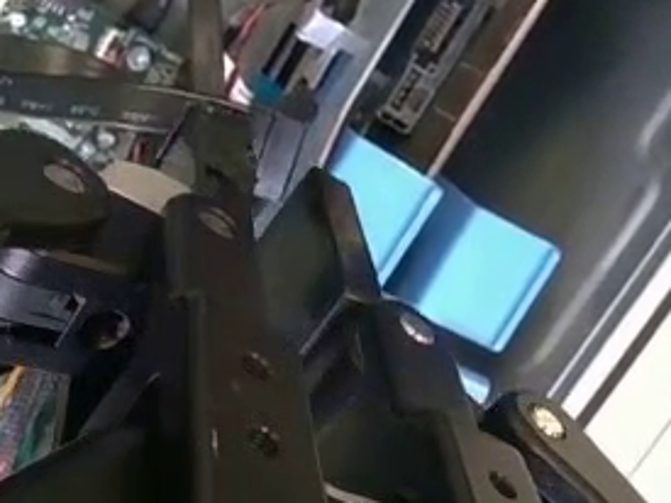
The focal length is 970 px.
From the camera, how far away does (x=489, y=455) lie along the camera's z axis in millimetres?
98

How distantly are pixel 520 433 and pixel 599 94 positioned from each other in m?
0.164

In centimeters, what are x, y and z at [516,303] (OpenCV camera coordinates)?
(3.7, 1.1, 20.8)

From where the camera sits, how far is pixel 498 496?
0.302 feet

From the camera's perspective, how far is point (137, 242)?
113 mm

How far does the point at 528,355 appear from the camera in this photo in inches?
8.89

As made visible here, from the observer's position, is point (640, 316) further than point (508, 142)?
No

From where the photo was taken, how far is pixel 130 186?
12.4 cm

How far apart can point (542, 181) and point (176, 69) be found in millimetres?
122

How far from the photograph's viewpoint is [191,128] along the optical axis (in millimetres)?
148

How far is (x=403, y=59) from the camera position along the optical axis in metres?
0.197

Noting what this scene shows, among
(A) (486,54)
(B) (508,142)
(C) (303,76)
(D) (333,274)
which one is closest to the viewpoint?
(D) (333,274)

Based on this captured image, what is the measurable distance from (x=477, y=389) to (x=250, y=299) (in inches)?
4.64

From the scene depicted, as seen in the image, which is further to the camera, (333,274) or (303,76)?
(303,76)

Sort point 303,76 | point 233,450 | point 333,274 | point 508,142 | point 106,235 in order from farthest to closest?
point 508,142, point 303,76, point 333,274, point 106,235, point 233,450

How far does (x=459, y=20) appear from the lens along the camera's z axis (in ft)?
0.633

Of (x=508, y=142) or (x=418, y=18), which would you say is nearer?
(x=418, y=18)

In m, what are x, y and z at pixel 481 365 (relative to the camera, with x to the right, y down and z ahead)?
(0.031, 0.024, 0.210)

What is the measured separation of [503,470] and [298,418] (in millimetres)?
22

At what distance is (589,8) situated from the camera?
28.2 cm

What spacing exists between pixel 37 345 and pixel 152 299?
0.014 meters

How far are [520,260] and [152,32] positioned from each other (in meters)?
0.162

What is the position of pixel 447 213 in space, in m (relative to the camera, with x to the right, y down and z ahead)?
(0.023, -0.008, 0.209)
